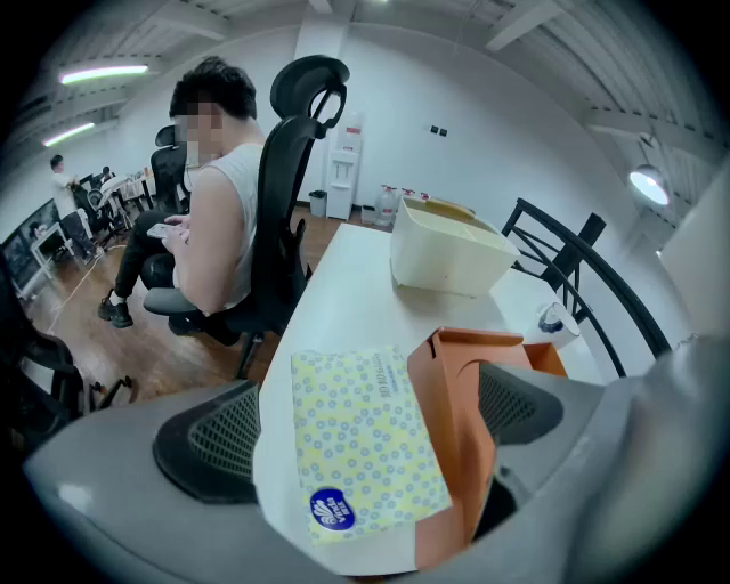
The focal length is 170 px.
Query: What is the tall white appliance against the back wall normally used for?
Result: It is normally used to dispense drinking water.
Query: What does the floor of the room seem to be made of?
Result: It seems to be made of wood or a wood-look laminate.
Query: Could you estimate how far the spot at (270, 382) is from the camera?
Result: The spot at (270, 382) is at a depth of 157 millimetres.
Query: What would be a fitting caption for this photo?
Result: A person in a sleeveless top sits looking at a phone beside a white table in an office.
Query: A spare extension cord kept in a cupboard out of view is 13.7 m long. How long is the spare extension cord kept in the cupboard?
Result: 13.7 m
